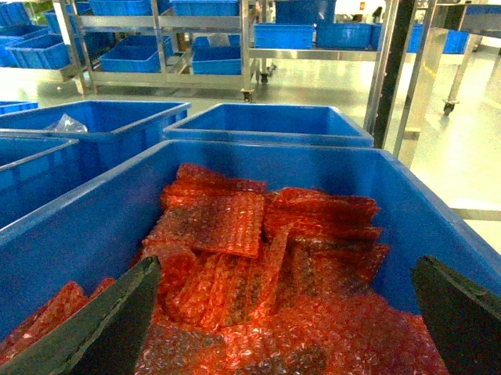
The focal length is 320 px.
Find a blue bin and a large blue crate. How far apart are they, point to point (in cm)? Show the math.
Blue bin: pixel (39, 167), depth ≈ 43.3 cm
Large blue crate: pixel (232, 123), depth ≈ 92.4 cm
Gap in the image plane ≈ 28.8 cm
Depth gap = 92.4 − 43.3 = 49.1 cm
Straight-line distance = √(gap in the image plane² + depth gap²) = √(28.8² + 49.1²) = 56.9 cm
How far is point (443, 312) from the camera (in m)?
0.086
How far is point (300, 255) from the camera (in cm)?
37.6
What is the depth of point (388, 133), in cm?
75.4
